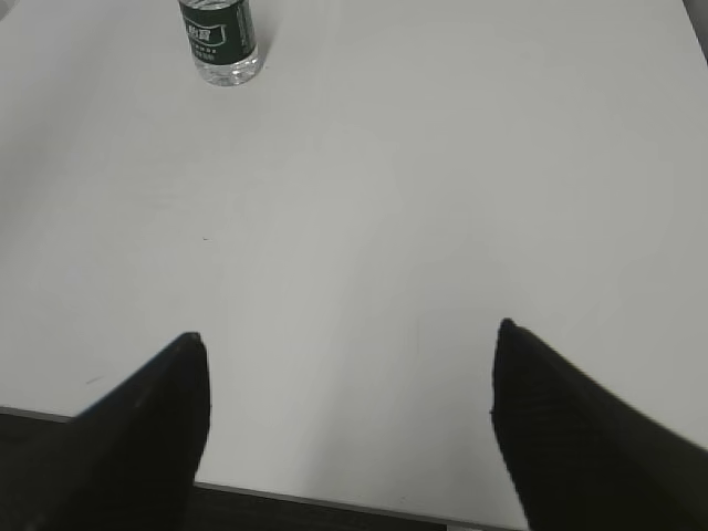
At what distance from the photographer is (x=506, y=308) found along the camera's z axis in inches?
15.00

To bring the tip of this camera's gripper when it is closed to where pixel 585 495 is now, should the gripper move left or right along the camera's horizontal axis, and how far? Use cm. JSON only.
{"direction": "right", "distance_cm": 3.5}

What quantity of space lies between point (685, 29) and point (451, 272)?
16.75 inches

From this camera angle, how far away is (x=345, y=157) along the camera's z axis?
46.1 cm

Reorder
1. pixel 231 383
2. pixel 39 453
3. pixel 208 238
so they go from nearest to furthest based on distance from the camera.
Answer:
pixel 39 453, pixel 231 383, pixel 208 238

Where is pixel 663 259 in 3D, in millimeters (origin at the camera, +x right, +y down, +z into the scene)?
(229, 10, 409)

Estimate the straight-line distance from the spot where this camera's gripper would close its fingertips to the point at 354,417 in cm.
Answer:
22.7

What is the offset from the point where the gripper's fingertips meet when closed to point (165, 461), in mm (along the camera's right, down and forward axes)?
(-32, 12, -27)

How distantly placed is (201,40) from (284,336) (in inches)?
10.35

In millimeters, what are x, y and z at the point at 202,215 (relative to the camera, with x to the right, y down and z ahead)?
(-119, -24, 421)

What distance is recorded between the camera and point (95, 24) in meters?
0.557

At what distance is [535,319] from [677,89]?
313 mm

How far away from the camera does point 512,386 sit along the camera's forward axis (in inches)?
4.24

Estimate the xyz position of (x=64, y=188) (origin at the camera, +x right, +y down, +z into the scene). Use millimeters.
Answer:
(-230, -45, 432)

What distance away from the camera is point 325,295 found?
383mm

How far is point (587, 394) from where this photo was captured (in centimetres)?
8.9

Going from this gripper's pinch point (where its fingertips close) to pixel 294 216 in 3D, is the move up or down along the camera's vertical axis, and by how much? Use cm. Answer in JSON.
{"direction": "up", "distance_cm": 4.9}

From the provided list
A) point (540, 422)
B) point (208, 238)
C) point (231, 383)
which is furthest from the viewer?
point (208, 238)

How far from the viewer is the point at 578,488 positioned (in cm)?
8.2

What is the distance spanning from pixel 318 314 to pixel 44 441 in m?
0.298

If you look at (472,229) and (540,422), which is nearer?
(540,422)

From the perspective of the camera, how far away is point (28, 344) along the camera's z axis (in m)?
0.355

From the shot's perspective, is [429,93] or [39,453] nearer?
[39,453]

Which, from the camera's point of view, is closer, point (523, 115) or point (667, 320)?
point (667, 320)

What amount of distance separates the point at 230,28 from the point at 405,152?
0.176m

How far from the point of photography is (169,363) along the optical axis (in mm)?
100

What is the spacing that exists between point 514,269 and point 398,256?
3.37 inches
